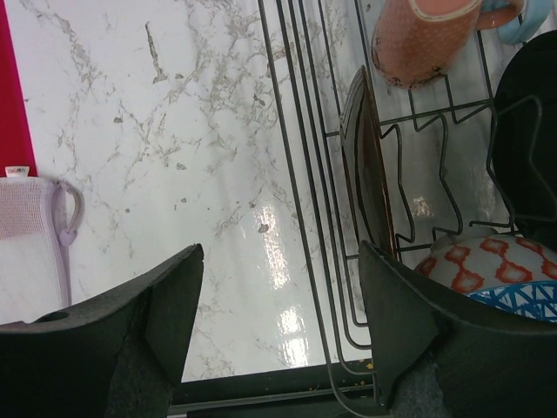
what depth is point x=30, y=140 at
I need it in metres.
0.369 metres.

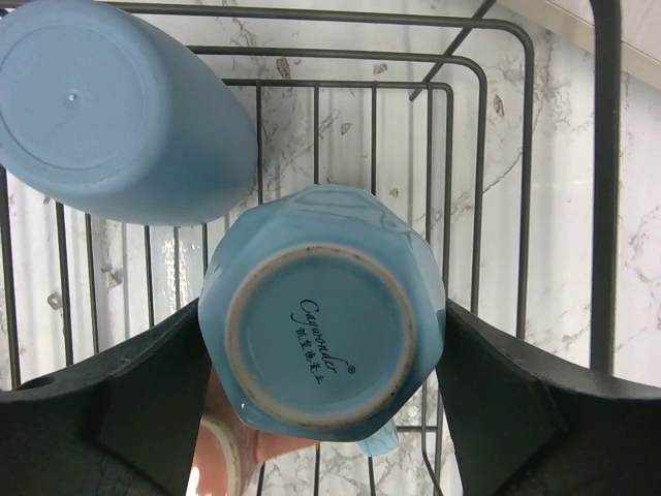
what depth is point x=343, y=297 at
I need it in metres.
0.100 metres.

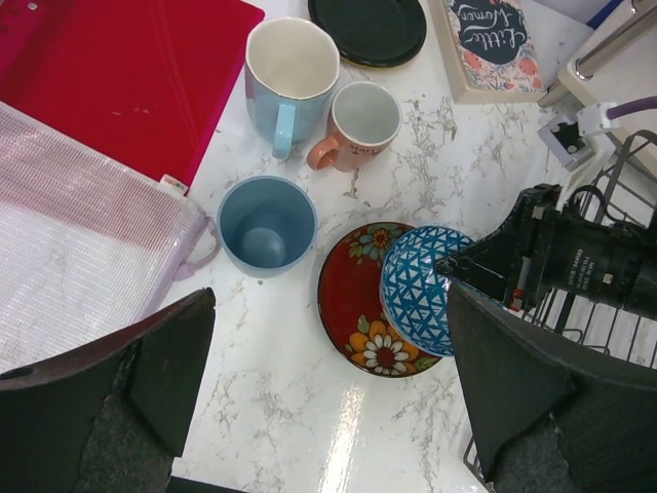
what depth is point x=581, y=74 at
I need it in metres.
0.480 metres.

